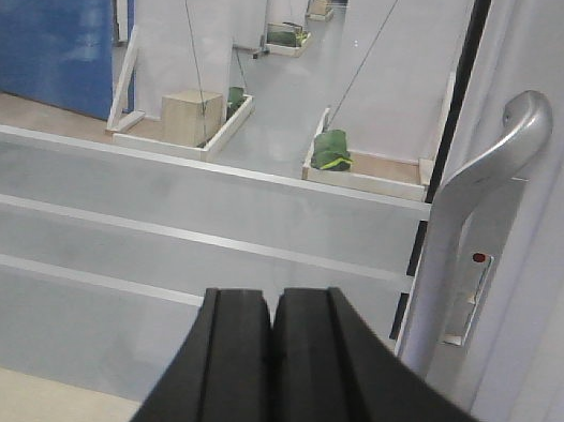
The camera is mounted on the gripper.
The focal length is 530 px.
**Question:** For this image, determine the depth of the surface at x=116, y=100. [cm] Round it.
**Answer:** Somewhere near 42 cm.

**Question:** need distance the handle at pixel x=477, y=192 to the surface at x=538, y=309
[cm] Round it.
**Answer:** Looks like 15 cm.

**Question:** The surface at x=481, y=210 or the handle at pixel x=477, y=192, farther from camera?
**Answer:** It would be the surface at x=481, y=210.

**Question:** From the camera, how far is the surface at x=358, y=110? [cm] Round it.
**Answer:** Maybe 40 cm.

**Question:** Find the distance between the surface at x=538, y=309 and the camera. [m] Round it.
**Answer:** Around 0.43 m.

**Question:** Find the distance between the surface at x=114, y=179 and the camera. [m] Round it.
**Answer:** I'd estimate 0.45 m.

